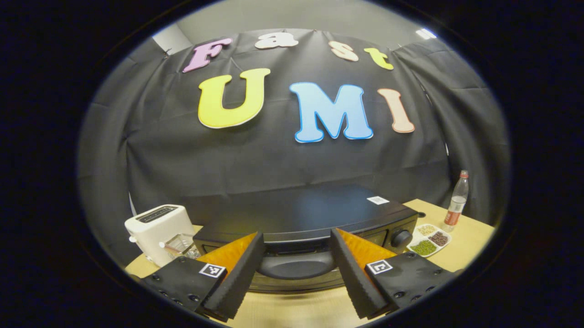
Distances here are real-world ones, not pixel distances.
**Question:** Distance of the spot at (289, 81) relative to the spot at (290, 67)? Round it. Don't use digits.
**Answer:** Twelve centimetres

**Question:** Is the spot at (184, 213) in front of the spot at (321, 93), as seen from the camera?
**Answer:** Yes

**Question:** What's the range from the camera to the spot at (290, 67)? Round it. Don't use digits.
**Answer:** Fifty-eight centimetres

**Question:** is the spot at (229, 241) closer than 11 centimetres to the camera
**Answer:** No

